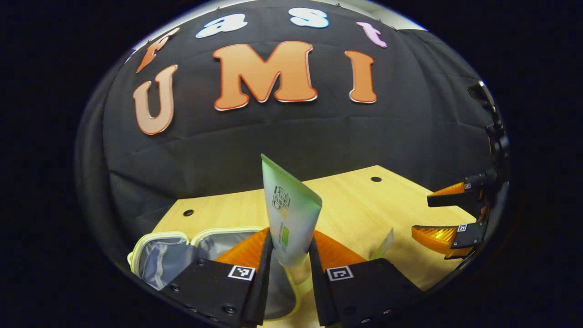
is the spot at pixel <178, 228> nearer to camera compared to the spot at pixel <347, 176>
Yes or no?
yes
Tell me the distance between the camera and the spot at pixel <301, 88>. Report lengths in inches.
Around 18.2 inches.
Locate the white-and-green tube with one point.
<288, 205>
